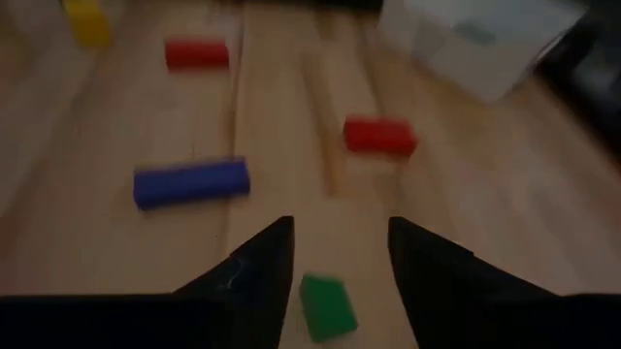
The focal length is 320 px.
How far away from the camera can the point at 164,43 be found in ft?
1.11

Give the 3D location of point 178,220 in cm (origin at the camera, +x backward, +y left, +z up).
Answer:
(-21.2, 9.1, -3.0)

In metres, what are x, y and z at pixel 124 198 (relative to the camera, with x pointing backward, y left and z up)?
(-0.216, 0.130, -0.015)

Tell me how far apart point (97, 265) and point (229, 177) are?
0.308 ft

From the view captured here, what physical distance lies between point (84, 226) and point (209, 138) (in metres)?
0.11

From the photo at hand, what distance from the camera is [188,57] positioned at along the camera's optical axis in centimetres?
31.2

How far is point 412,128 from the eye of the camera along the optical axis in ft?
1.01

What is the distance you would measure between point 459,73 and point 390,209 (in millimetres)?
205

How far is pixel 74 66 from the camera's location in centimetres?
29.5

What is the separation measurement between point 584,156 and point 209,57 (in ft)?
1.29

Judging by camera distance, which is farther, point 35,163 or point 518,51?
point 518,51

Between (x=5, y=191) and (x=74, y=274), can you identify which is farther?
(x=5, y=191)

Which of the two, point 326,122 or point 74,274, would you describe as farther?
point 326,122

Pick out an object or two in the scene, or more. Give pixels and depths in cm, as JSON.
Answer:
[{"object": "red bar", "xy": [378, 134], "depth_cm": 27.3}, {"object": "blue bar", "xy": [191, 182], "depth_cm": 21.6}, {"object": "small green block", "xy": [325, 305], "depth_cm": 17.6}, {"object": "yellow block", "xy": [88, 24], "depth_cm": 30.9}]

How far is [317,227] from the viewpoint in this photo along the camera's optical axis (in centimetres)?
22.4

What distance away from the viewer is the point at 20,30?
0.32m

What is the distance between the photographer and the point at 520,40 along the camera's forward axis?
11.58 inches

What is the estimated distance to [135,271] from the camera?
0.19 m
